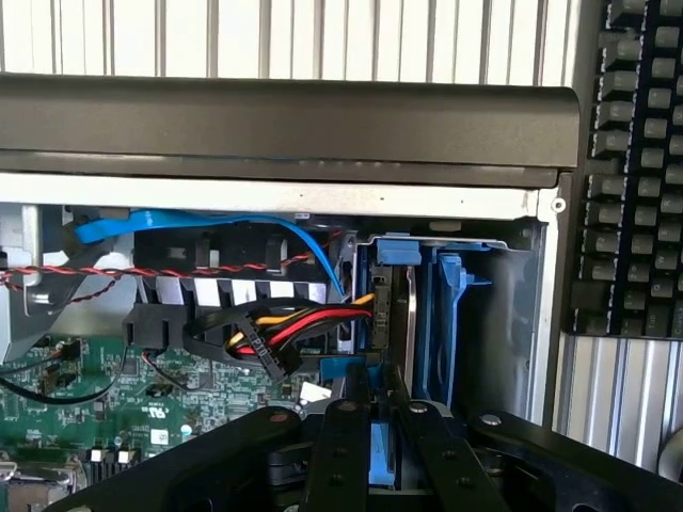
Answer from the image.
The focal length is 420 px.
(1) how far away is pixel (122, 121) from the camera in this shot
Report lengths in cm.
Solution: 14.8 cm.
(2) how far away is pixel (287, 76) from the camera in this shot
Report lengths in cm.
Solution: 31.6 cm.
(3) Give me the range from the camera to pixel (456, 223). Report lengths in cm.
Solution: 15.3 cm.
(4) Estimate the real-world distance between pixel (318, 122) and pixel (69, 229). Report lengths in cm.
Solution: 12.4 cm.
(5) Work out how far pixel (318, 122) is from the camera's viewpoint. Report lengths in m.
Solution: 0.145 m.
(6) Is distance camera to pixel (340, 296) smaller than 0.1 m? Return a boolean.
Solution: False
